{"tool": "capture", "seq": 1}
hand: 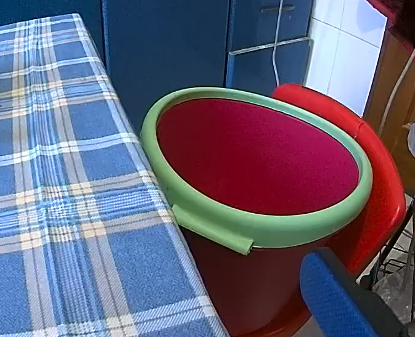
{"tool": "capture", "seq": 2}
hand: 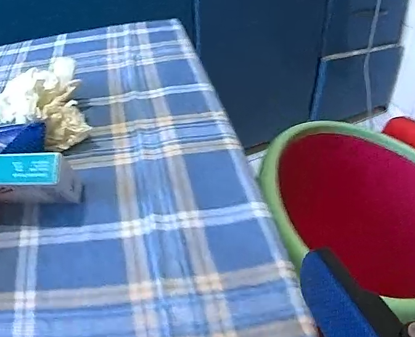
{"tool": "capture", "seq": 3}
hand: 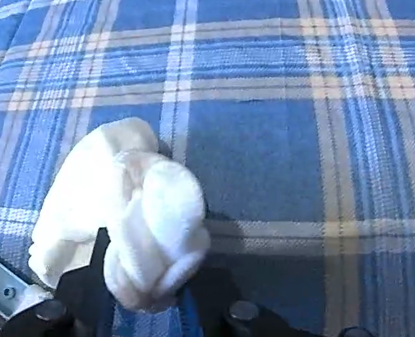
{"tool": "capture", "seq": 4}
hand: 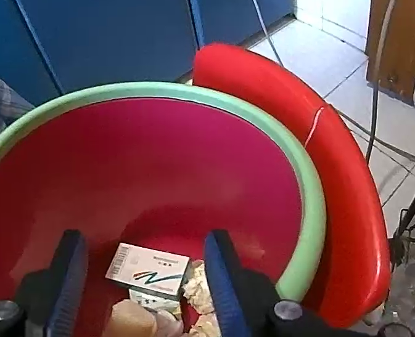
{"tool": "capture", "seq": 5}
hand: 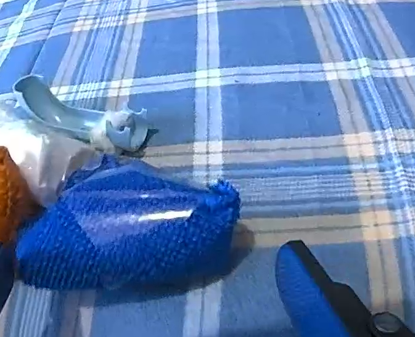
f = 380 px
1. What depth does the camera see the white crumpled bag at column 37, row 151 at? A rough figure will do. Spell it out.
thirteen centimetres
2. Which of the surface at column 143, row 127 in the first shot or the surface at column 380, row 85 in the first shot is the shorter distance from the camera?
the surface at column 143, row 127 in the first shot
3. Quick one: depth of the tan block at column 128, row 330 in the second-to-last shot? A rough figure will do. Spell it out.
thirty-six centimetres
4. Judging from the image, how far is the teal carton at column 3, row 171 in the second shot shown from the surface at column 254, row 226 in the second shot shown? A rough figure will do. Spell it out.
sixteen centimetres
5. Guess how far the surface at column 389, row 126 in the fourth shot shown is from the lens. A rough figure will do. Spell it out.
eighty-six centimetres
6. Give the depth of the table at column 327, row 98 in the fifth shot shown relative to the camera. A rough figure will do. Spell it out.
seventeen centimetres
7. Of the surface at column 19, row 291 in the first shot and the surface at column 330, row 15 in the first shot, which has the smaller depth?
the surface at column 19, row 291 in the first shot
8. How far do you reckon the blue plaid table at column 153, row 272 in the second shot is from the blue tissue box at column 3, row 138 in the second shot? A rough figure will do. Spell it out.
fourteen centimetres
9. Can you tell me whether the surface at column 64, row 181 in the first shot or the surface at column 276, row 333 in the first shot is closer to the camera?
the surface at column 64, row 181 in the first shot
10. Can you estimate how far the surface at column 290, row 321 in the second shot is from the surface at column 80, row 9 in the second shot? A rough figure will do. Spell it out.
sixty-four centimetres
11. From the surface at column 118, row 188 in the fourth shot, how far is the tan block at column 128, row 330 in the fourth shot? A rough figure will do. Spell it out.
fifteen centimetres
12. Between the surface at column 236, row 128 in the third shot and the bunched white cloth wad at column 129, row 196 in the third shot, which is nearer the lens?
the bunched white cloth wad at column 129, row 196 in the third shot
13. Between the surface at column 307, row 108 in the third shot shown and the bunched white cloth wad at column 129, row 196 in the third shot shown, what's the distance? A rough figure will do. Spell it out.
nine centimetres
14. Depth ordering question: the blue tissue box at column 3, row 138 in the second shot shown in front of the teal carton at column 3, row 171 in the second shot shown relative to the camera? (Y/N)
N
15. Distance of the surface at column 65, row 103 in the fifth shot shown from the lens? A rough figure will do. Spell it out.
twenty centimetres
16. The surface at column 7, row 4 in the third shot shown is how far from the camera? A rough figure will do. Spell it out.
twenty-three centimetres
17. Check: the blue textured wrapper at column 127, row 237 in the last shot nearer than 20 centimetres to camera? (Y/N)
Y
